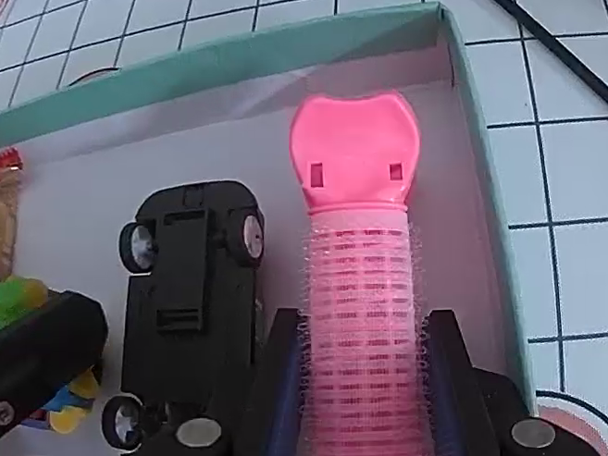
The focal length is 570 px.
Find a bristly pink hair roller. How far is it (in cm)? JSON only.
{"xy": [355, 153], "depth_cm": 11.7}
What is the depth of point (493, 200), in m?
0.112
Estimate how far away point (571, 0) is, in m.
0.164
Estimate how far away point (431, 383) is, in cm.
10.2
